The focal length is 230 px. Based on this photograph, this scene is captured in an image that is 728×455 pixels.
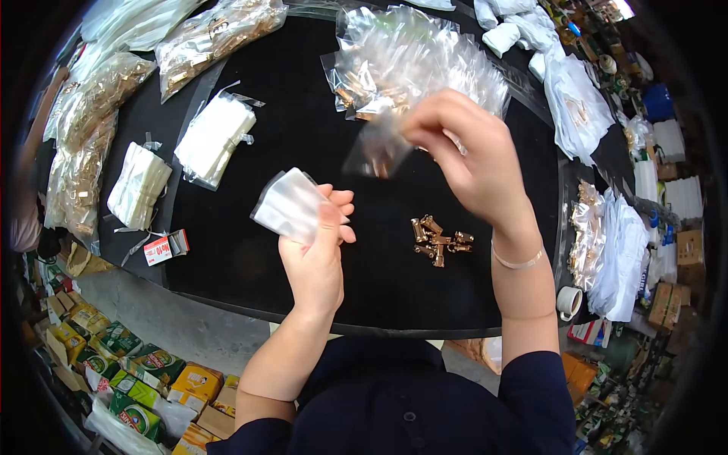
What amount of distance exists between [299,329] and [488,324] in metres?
0.31

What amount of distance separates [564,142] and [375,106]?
432 mm

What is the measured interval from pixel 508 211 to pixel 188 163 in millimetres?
329

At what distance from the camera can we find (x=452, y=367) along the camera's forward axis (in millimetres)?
1214

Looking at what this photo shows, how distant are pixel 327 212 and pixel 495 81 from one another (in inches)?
14.05

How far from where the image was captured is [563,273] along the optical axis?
401mm

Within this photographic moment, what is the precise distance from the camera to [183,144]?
0.624 feet

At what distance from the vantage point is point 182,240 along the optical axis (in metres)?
0.22

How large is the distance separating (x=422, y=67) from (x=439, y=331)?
0.38 m

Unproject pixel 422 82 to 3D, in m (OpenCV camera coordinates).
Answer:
(0.075, -0.206, 0.261)

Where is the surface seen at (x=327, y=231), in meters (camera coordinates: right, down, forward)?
(-0.036, -0.002, 0.208)

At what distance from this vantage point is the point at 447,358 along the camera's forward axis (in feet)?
3.86

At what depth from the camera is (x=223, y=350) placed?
2.994 feet

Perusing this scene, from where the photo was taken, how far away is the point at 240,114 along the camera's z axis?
0.21 m

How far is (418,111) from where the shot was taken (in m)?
0.15

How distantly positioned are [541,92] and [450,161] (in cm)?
52.0

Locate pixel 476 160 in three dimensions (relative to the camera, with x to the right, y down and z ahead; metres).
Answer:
(0.075, -0.051, 0.142)

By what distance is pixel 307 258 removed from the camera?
206mm
